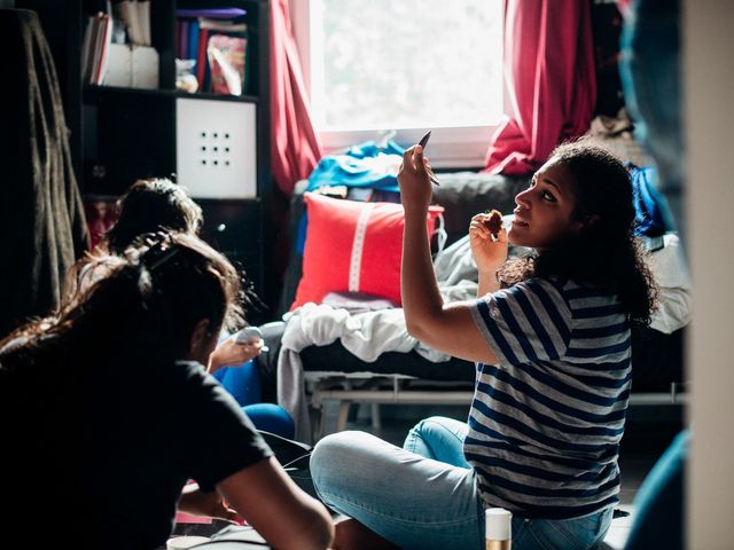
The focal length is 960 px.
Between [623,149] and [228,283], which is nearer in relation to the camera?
[228,283]

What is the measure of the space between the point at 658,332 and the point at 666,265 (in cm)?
20

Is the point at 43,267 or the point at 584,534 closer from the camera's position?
the point at 584,534

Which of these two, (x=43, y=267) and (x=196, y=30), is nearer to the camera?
(x=43, y=267)

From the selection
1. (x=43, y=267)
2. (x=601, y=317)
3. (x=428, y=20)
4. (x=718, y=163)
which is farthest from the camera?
(x=428, y=20)

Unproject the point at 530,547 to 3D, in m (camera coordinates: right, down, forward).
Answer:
(0.26, 0.43, 1.53)

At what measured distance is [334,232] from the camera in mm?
3227

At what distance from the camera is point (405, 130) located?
377 centimetres

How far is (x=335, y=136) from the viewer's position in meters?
3.87

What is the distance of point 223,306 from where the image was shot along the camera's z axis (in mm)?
1172

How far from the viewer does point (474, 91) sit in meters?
3.83

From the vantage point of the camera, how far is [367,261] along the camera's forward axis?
3158 millimetres

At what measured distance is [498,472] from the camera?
5.01 feet

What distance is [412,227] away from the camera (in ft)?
4.89

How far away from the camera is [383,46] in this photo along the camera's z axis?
3.92 m

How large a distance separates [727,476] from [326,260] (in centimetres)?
270

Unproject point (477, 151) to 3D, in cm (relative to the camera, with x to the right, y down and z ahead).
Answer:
(43, -47, 372)

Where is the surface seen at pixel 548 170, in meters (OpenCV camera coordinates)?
(0.30, -0.17, 1.59)

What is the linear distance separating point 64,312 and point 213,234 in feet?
7.84

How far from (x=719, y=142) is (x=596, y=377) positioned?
1016mm

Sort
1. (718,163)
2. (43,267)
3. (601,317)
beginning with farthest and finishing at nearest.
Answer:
(43,267) > (601,317) > (718,163)

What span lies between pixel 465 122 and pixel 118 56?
134 cm

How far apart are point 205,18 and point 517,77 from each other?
3.80ft
